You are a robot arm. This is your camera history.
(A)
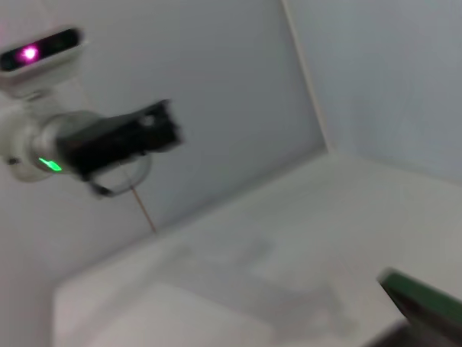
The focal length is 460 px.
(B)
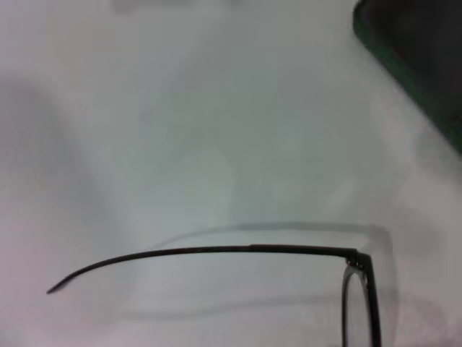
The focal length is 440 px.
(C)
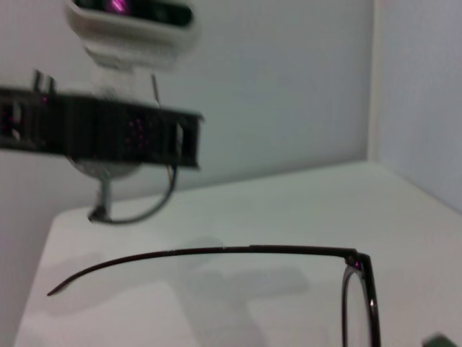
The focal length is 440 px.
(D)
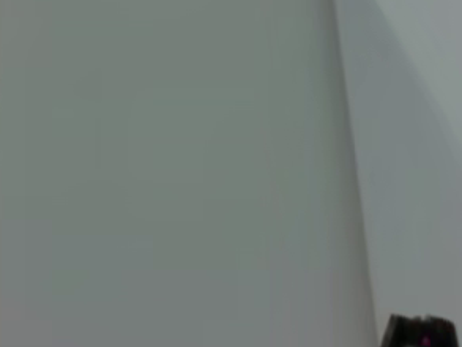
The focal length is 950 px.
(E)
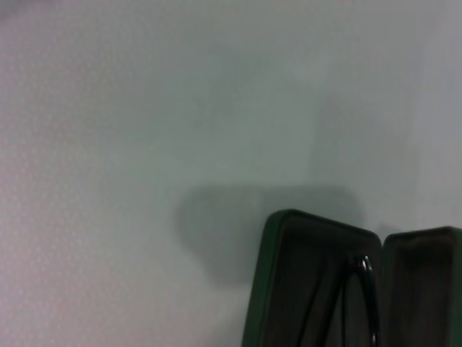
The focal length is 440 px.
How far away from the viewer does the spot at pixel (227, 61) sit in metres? About 0.225 meters.
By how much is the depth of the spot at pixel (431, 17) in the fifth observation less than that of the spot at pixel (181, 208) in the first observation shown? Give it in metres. 0.571 meters.
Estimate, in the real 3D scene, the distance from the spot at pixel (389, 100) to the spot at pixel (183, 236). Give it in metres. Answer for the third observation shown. About 0.410 meters.
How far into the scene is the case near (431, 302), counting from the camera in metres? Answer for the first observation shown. About 0.381 meters.
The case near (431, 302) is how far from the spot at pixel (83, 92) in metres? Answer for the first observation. About 0.617 meters.
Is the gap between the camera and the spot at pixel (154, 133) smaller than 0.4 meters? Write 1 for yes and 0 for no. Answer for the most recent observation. 1
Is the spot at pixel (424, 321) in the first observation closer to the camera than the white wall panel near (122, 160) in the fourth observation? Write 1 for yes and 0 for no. 1
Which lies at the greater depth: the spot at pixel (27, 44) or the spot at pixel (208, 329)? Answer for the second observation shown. The spot at pixel (27, 44).
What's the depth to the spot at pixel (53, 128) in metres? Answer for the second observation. About 0.272 meters.
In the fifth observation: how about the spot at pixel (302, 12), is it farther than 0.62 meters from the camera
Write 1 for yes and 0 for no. 0
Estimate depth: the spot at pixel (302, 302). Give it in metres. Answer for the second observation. About 0.220 meters.
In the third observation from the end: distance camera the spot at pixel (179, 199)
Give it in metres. About 0.731 meters.
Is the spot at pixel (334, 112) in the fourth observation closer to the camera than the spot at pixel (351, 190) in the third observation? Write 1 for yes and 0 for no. 0
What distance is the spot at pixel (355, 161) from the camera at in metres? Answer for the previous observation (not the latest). About 0.939 meters.
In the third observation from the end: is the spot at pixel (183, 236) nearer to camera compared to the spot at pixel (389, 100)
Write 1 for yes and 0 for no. 1
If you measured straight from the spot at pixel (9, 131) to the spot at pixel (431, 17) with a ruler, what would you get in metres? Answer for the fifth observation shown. About 0.274 meters.
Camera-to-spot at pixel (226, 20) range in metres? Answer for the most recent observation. About 0.228 meters.
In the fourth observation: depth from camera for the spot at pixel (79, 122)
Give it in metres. About 0.847 meters.
